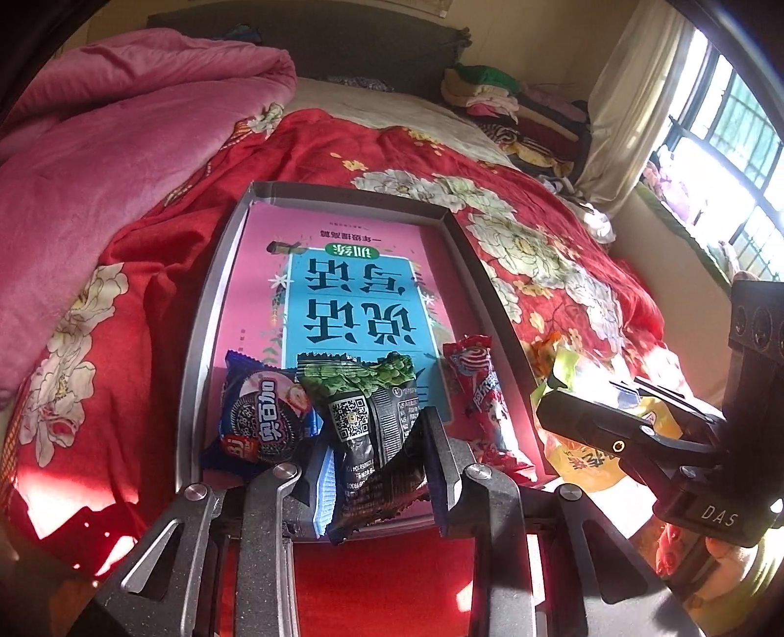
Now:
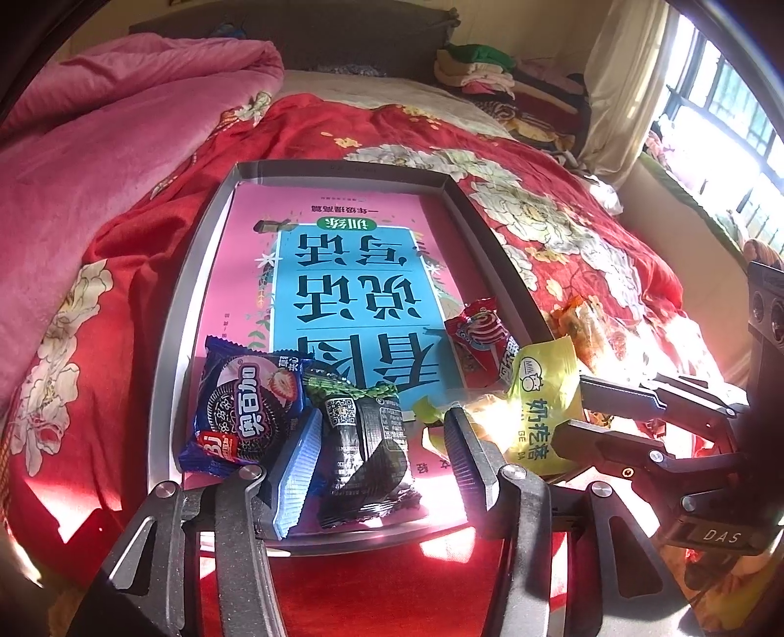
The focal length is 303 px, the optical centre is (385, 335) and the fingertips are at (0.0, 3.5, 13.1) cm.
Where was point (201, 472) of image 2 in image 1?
[221, 471]
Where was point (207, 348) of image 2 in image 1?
[227, 361]
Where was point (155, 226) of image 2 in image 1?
[174, 238]
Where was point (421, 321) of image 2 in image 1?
[415, 347]
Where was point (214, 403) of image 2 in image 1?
[237, 411]
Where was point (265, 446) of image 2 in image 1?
[282, 449]
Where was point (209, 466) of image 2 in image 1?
[230, 466]
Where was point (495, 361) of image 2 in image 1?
[473, 387]
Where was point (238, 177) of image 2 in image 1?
[252, 196]
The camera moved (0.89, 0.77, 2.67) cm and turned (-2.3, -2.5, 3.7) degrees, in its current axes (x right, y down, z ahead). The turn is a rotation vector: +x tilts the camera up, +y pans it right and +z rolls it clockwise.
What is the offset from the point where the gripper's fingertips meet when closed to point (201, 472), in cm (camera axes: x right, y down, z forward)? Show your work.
In image 1: (221, 471)
Lens distortion: too large to triangulate
Depth by eye ≈ 11.3 cm
Right of the camera ≈ -8.7 cm
Down from the camera ≈ 6.4 cm
Offset = (right, down, depth) − fingertips = (-8.7, 6.4, 11.3) − (0.0, 3.5, 13.1) = (-8.7, 2.9, -1.8) cm
Would the fingertips close on that exact spot? no
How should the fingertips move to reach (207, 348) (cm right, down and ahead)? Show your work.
In image 1: (227, 361)
Lens distortion: too large to triangulate
Depth by eye ≈ 14.3 cm
Right of the camera ≈ -9.6 cm
Down from the camera ≈ 0.7 cm
Offset = (right, down, depth) − fingertips = (-9.6, 0.7, 14.3) − (0.0, 3.5, 13.1) = (-9.6, -2.8, 1.2) cm
Would the fingertips close on that exact spot? no
